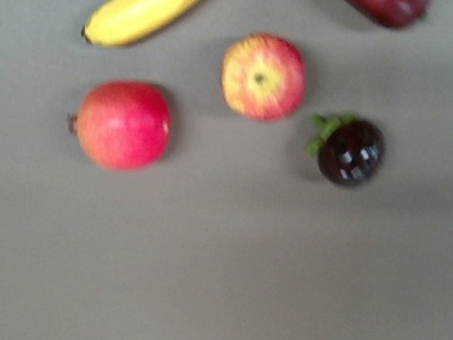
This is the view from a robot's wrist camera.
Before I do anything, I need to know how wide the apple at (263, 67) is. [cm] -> Approx. 6.5 cm.
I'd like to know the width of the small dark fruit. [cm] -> Approx. 6.4 cm.
